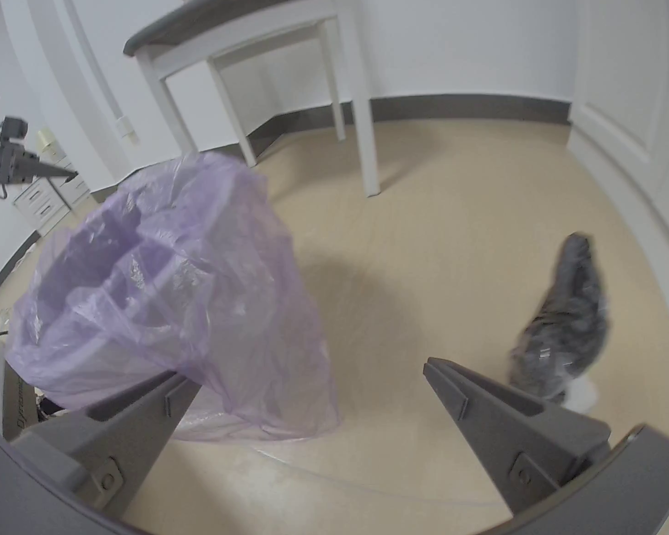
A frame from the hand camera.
**Question:** Of the two, the point at (523, 260) and the point at (390, 42), which one is farther back?
**Answer:** the point at (390, 42)

**Question:** Of the two, the point at (341, 140) and the point at (395, 451), which one is farther back?
**Answer:** the point at (341, 140)

**Question:** Of the two, the point at (140, 191) and the point at (251, 130), which one is farther back?
**Answer:** the point at (251, 130)

